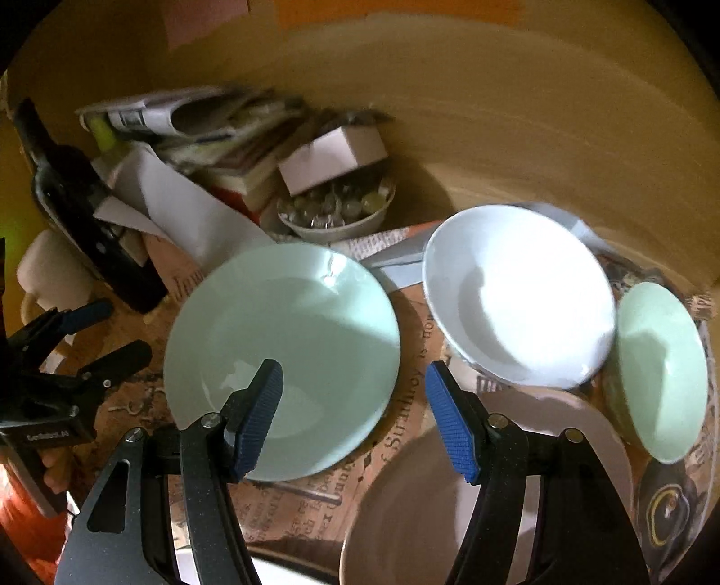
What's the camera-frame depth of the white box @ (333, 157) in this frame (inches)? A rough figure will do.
7
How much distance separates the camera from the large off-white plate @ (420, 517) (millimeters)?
120
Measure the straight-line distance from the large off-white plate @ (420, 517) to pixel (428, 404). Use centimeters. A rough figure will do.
7
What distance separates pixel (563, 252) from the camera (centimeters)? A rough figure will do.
17
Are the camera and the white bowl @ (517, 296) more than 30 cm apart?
no
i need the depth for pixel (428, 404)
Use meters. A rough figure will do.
0.16
